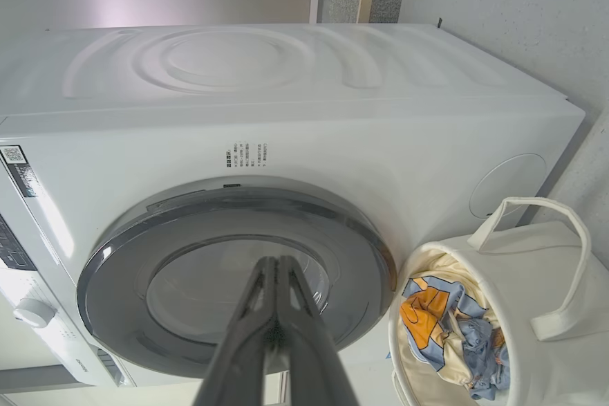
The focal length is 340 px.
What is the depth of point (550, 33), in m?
0.500
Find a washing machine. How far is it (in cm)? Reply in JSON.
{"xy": [146, 155], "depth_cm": 38.2}
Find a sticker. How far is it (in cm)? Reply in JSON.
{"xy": [244, 153], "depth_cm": 39.5}
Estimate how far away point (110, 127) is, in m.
0.362
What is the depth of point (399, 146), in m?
0.419
